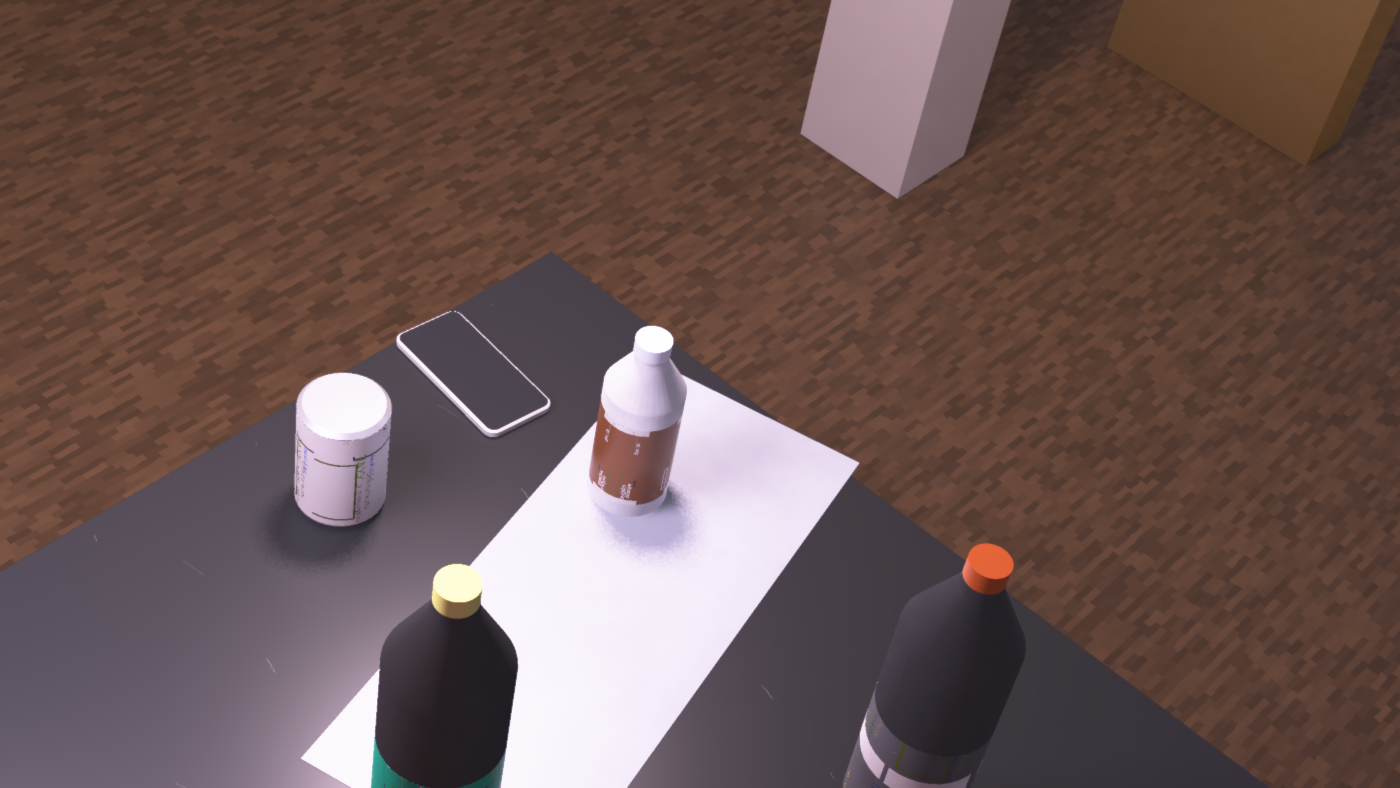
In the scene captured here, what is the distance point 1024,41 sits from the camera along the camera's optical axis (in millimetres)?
3473

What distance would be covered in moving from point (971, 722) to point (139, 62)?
205.8cm

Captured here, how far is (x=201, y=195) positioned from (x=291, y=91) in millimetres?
268

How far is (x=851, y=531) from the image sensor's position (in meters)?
1.803

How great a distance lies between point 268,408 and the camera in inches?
104.05

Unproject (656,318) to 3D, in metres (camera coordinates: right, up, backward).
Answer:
(-0.059, 0.102, -2.867)

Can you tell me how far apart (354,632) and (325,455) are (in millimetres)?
140

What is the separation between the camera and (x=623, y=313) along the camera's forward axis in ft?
6.406

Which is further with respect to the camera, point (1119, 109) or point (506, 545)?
point (1119, 109)

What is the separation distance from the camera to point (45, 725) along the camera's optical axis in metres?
1.547

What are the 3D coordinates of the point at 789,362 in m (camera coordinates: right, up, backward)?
(0.120, 0.042, -2.845)

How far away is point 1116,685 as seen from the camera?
1727mm

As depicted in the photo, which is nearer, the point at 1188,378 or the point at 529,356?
the point at 529,356

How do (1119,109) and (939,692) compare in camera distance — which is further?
(1119,109)

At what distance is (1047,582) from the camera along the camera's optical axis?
263.4cm

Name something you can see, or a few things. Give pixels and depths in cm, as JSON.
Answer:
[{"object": "can", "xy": [342, 449], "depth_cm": 165.3}]

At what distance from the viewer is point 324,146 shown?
301.6 cm

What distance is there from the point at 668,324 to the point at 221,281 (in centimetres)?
59.4
